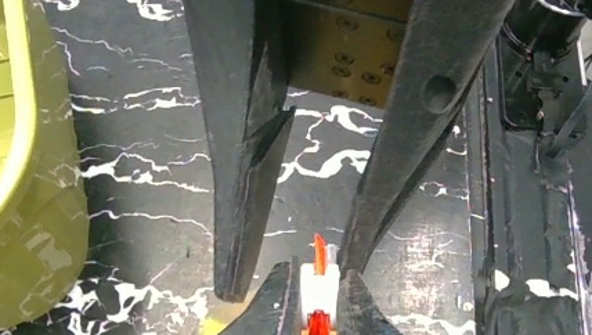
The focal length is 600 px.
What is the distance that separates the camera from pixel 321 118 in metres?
0.477

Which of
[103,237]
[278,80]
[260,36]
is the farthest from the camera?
[103,237]

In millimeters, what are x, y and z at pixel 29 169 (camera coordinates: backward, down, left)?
(-269, 1, 117)

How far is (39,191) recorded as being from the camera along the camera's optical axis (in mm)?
304

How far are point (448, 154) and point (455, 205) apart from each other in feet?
0.142

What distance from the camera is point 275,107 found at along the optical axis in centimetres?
17.5

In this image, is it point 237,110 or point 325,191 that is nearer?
point 237,110

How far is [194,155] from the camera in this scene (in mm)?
459

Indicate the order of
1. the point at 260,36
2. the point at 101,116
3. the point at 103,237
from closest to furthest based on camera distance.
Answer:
1. the point at 260,36
2. the point at 103,237
3. the point at 101,116

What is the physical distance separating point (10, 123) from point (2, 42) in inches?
2.84

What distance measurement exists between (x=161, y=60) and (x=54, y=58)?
108 mm

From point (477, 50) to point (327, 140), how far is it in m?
0.333

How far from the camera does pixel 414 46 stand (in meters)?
0.139

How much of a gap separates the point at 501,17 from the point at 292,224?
31.9cm

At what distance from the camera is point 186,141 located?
46.5 cm

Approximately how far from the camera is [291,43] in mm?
186

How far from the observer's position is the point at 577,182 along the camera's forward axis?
458 millimetres

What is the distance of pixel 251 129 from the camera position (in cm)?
16.1

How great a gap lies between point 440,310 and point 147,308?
0.203m

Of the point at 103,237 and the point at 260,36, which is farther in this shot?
the point at 103,237

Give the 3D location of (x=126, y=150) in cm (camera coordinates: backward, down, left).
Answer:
(-46.0, -1.2, 12.7)

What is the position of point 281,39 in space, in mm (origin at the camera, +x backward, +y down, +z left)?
(-179, -37, 4)

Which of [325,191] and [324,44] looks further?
[325,191]
